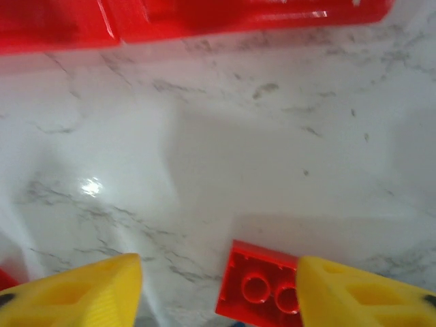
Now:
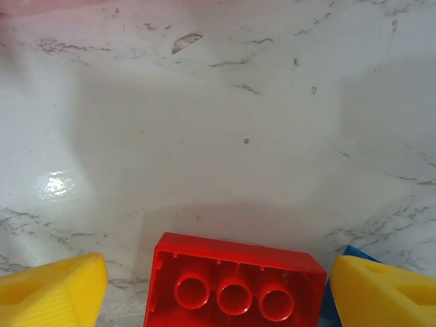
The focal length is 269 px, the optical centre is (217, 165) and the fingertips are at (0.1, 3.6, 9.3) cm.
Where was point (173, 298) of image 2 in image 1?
[240, 292]
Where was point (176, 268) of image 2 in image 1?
[244, 267]
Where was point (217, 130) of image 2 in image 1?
[283, 161]
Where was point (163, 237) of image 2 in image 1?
[233, 242]
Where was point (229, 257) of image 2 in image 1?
[289, 264]
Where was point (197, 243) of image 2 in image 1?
[261, 250]
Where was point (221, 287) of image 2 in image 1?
[280, 288]
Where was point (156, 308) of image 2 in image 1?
[225, 299]
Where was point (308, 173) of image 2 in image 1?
[355, 204]
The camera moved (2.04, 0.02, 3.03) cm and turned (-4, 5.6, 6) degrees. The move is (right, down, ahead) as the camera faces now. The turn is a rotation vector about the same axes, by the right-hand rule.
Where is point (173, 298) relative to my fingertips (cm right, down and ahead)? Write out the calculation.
Same point in image 1: (240, 292)
Lens distortion: small
Without the rotation = (240, 292) rotated by (4, -5.6, -6) degrees = (225, 267)
Disparity in x = 225 - 173 = 52 px
Pixels from centre = 225 - 217 = 8 px
Depth = (focal length · move right - pixels from centre · move ahead) / disparity = (269 · 2.04 - 8 · 3.03) / 52 = (548.76 - 24.24) / 52 = 524.52 / 52 = 10.1 cm
Right of the camera = (x - centre x) · depth / focal length = (173 - 217) · 10.1 / 269 = -1.7 cm
Down from the camera = (y - centre y) · depth / focal length = (298 - 165) · 10.1 / 269 = 5.0 cm
From the fingertips = (right, down, depth) - fingertips = (-1.7, 5.0, 10.1) - (0.1, 3.6, 9.3) = (-1.8, 1.4, 0.8) cm
Between the fingers? maybe
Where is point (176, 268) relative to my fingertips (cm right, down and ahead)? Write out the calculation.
Same point in image 1: (244, 267)
Lens distortion: small
Without the rotation = (244, 267) rotated by (4, -5.6, -6) degrees = (227, 244)
Disparity in x = 227 - 176 = 51 px
Pixels from centre = 227 - 217 = 10 px
Depth = (focal length · move right - pixels from centre · move ahead) / disparity = (269 · 2.04 - 10 · 3.03) / 51 = (548.76 - 30.3) / 51 = 518.46 / 51 = 10.2 cm
Right of the camera = (x - centre x) · depth / focal length = (176 - 217) · 10.2 / 269 = -1.6 cm
Down from the camera = (y - centre y) · depth / focal length = (268 - 165) · 10.2 / 269 = 3.9 cm
From the fingertips = (right, down, depth) - fingertips = (-1.6, 3.9, 10.2) - (0.1, 3.6, 9.3) = (-1.7, 0.3, 0.9) cm
Between the fingers? maybe
